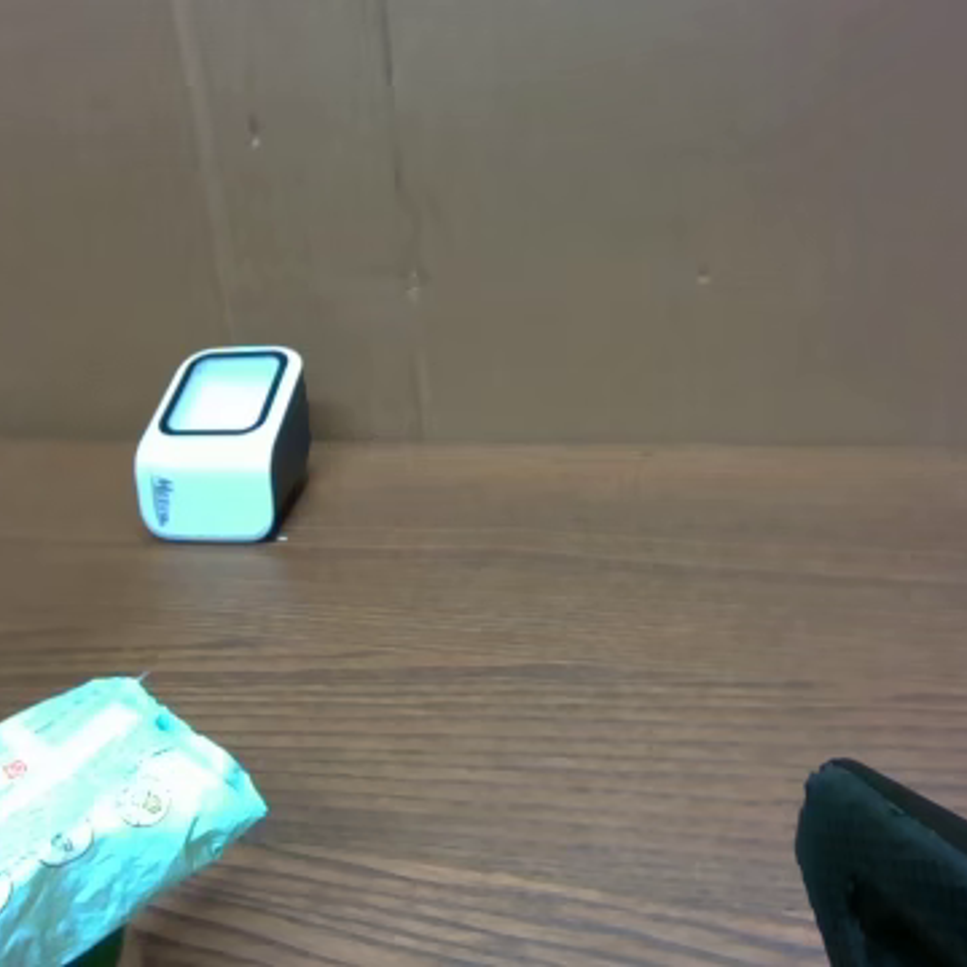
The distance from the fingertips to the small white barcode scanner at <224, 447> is 0.441 meters.
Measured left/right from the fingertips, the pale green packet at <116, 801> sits 0.067 meters to the left.
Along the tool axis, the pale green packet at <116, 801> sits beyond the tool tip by 0.090 meters.
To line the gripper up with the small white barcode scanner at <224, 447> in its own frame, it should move 0.100 meters to the left and 0.128 meters down.
